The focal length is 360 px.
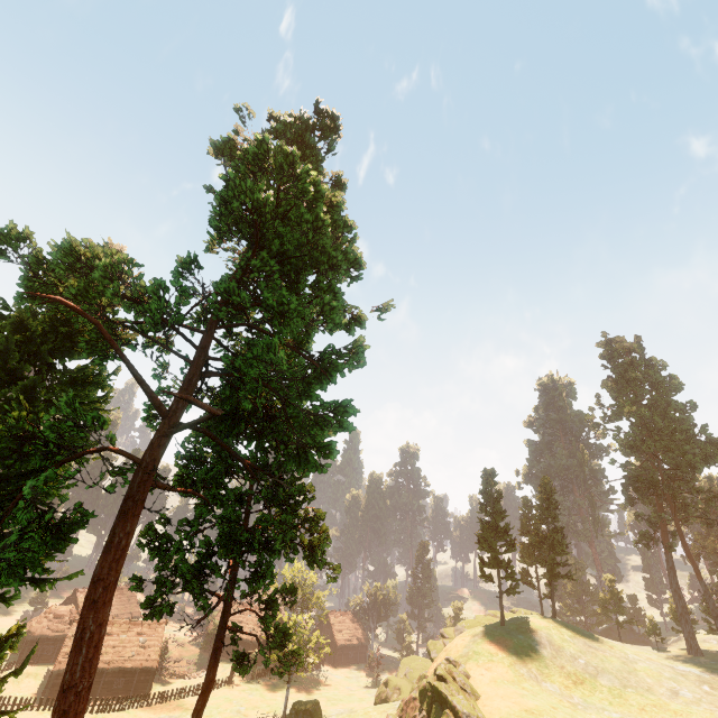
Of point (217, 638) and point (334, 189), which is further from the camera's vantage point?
point (334, 189)

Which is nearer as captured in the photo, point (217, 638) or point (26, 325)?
point (26, 325)

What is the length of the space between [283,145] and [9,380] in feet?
57.8

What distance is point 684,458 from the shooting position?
45594 mm

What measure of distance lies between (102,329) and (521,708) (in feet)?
116

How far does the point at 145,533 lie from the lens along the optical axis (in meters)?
19.5

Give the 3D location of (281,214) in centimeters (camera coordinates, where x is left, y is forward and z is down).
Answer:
(414, 1905, -765)

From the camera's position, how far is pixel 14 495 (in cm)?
1366

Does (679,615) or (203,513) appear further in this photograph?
(679,615)

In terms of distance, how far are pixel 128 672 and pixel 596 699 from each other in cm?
5738

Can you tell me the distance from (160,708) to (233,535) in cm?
4532

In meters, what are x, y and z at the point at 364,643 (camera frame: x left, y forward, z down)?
(-1.02, 72.31, 57.29)

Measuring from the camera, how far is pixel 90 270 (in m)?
14.8

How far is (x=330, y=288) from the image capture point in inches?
733

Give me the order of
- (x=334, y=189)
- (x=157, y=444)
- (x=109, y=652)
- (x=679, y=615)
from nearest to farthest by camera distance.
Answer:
(x=157, y=444) → (x=334, y=189) → (x=679, y=615) → (x=109, y=652)

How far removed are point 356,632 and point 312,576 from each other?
22.2 m

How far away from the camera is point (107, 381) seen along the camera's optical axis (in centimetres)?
2166

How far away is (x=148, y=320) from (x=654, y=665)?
53.0 m

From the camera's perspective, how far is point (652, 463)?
51.7m

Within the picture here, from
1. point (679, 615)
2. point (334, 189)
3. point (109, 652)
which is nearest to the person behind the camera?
point (334, 189)

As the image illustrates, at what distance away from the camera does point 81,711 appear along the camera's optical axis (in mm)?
9836

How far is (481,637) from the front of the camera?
36.2 meters

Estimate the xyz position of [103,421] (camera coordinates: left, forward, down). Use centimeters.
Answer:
(1116, 1570, 272)
